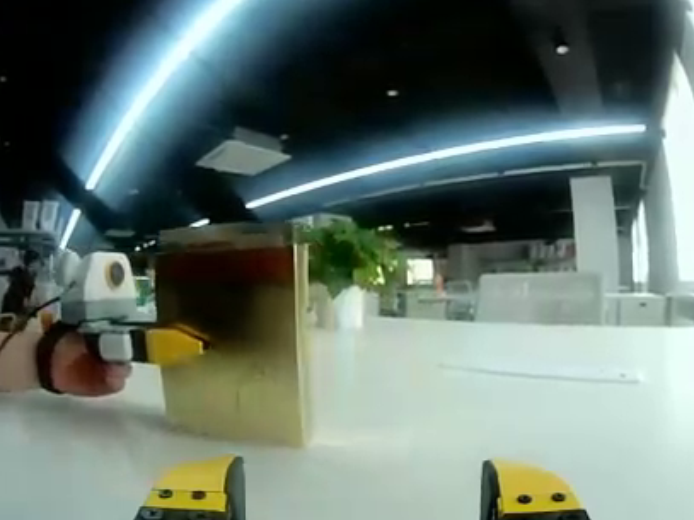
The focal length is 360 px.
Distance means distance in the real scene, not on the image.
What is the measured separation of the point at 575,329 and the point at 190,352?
916mm

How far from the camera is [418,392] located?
385 mm

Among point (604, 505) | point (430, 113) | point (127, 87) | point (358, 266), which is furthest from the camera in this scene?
point (430, 113)

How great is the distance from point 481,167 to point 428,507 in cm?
493.3

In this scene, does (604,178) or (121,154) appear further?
(604,178)

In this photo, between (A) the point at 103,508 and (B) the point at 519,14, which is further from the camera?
(B) the point at 519,14

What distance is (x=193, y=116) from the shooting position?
3.354 metres

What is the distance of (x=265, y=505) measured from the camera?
163mm

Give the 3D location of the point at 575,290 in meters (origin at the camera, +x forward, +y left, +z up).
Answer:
(0.972, -0.714, -0.084)

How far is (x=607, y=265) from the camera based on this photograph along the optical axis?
4168mm

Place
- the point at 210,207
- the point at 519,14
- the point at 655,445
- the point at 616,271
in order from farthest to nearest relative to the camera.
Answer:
the point at 210,207 > the point at 616,271 > the point at 519,14 > the point at 655,445

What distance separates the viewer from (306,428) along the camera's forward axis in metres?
0.257

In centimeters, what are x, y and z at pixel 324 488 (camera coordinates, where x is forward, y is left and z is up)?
(18.5, 1.5, -13.6)

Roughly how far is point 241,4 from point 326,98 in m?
1.389

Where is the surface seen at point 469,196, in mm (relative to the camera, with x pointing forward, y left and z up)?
(5173, -1826, 972)

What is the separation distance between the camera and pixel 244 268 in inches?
10.33

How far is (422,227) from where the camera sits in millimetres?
5396

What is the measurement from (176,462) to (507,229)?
18.186 feet

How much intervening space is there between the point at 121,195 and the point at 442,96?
15.402ft

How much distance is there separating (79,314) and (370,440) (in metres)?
0.290

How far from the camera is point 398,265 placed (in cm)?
99.0

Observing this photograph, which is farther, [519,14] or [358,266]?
[519,14]

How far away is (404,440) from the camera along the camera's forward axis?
256 mm
